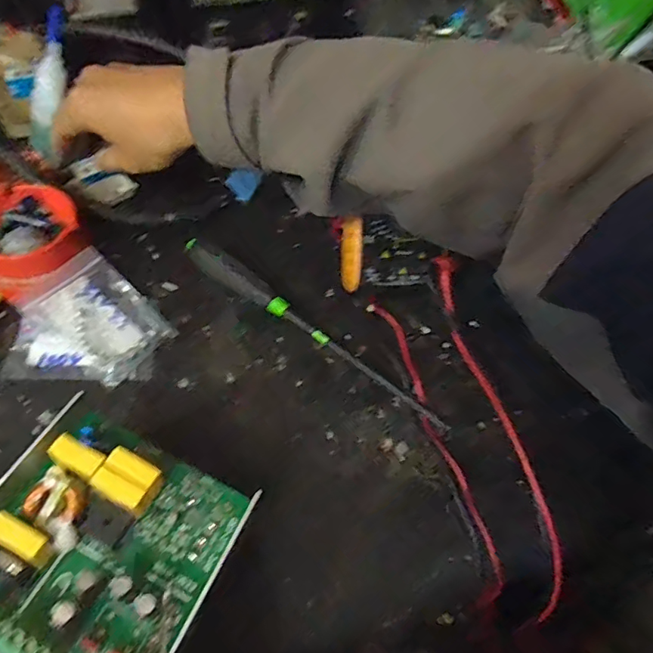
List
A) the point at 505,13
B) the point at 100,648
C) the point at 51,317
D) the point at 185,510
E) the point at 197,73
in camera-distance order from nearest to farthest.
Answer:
the point at 100,648 → the point at 185,510 → the point at 197,73 → the point at 51,317 → the point at 505,13

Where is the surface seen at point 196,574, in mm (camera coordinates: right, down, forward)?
(-62, 118, 231)

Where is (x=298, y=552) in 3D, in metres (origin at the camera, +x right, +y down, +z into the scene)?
(-0.018, 0.141, 0.308)

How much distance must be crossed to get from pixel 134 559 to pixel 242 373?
0.509ft

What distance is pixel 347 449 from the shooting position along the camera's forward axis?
0.343m

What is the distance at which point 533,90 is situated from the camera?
0.773 feet

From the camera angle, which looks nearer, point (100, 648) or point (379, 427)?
point (100, 648)

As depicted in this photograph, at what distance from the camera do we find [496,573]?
31.2cm

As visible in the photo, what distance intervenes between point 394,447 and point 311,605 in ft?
0.369

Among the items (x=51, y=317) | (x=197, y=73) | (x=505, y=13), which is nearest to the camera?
(x=197, y=73)

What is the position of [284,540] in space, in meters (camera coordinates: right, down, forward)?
(-0.027, 0.135, 0.309)

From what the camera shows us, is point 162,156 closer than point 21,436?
No

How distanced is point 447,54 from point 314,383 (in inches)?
8.60

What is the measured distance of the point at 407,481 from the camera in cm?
33.4

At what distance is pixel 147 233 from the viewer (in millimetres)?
421

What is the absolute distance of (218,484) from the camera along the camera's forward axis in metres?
0.259

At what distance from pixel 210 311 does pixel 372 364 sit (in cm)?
13.2

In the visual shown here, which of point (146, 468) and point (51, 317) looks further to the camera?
point (51, 317)

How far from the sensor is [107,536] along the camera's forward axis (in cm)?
22.9

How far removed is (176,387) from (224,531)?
13.0cm

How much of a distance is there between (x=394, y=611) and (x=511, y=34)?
49.6 centimetres

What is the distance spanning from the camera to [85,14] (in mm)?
477

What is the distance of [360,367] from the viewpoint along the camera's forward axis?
0.371 metres
